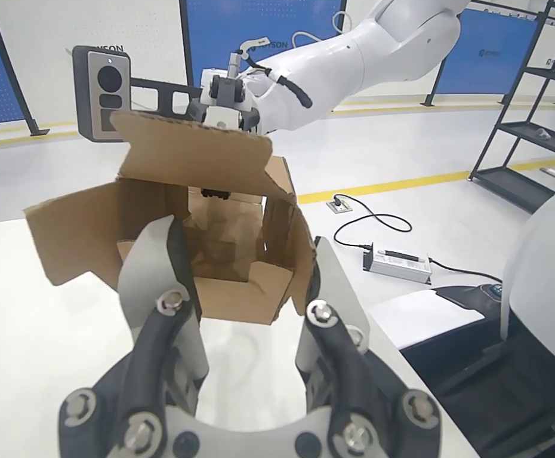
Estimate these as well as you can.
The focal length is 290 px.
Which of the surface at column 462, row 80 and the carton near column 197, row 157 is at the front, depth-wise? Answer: The carton near column 197, row 157.
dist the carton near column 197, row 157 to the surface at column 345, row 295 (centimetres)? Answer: 7.3 centimetres.
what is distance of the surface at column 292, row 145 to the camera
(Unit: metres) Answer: 2.496 metres.
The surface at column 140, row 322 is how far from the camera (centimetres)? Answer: 8.6 centimetres.
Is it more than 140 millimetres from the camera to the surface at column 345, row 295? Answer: Nope.
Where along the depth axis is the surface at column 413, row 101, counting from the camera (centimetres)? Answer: 373.7 centimetres.
